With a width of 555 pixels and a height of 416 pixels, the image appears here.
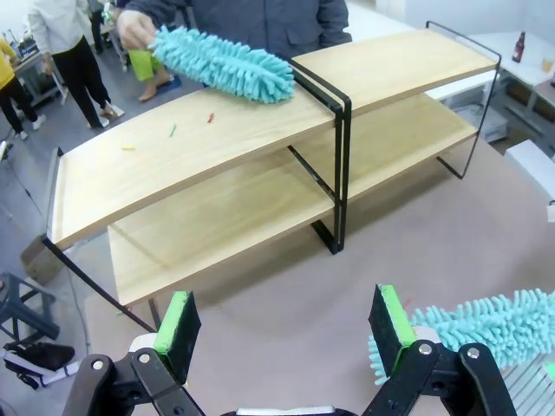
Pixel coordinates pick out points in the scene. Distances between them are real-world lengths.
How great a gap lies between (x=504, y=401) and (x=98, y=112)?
9.608 feet

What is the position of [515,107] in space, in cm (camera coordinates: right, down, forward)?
(187.3, -82.4, 186.8)

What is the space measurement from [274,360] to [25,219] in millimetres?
2408

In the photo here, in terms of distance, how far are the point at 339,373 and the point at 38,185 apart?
272.6cm

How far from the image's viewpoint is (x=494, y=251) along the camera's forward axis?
1.938 feet

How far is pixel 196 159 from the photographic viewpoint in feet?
1.237

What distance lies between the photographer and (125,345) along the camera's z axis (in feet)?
1.852

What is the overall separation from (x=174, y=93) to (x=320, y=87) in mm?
2385

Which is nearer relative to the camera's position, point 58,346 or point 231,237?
point 231,237

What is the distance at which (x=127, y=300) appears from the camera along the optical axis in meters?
0.459

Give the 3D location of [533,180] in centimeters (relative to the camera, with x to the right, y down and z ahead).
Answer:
(121.9, -15.2, 113.5)

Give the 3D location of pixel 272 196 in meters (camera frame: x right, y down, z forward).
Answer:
(-0.008, -0.029, 0.563)

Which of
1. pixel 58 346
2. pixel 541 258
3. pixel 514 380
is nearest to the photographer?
pixel 514 380

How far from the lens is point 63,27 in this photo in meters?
1.371

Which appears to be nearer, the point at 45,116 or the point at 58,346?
the point at 58,346

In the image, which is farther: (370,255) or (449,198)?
(449,198)

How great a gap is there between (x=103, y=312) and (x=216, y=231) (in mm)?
362

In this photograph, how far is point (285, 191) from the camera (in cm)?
56.5

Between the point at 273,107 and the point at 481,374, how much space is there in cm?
40.3

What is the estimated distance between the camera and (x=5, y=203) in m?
2.075

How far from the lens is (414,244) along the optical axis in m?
0.635

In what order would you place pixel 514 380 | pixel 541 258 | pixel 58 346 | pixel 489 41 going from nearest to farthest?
pixel 514 380
pixel 541 258
pixel 58 346
pixel 489 41

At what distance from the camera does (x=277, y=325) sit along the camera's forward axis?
56.9 centimetres
